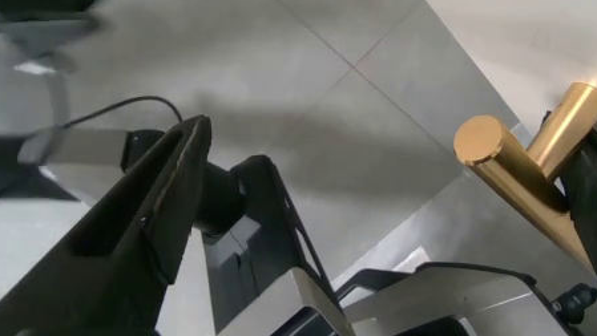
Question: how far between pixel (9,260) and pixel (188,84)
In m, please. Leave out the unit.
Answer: 0.432

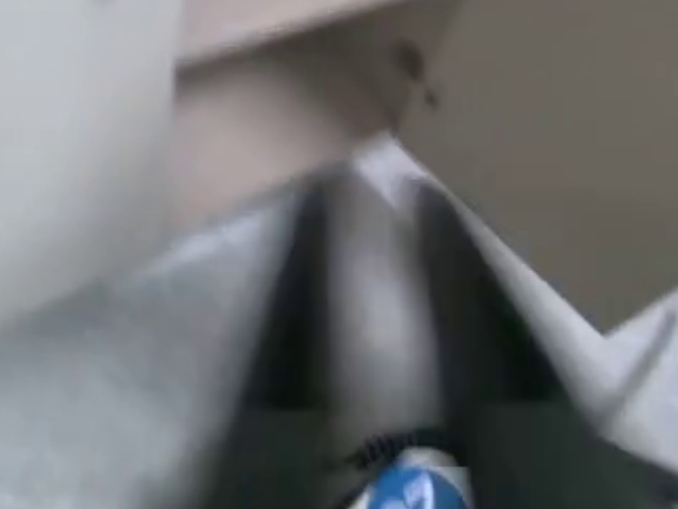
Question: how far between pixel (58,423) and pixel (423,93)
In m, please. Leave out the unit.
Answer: 0.590

